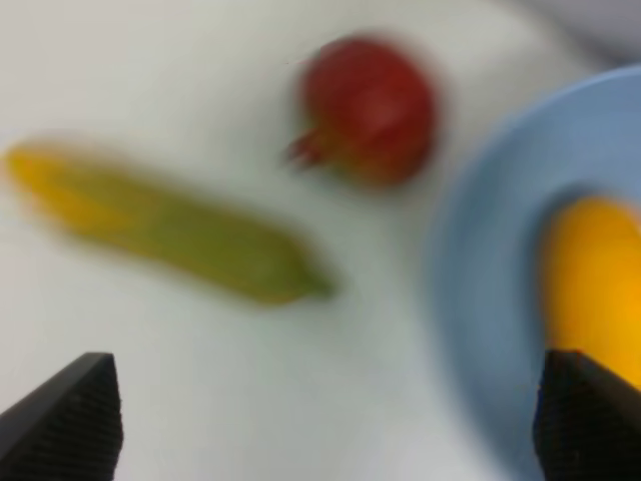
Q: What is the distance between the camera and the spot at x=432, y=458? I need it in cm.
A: 29.0
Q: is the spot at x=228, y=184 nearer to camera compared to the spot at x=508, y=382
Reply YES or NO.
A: NO.
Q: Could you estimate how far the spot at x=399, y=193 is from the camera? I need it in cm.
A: 32.4
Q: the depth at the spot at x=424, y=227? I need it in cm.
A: 32.0
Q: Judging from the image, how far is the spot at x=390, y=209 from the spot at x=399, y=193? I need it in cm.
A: 1.0
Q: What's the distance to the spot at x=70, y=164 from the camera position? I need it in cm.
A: 30.7
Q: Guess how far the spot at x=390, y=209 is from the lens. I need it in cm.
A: 32.2
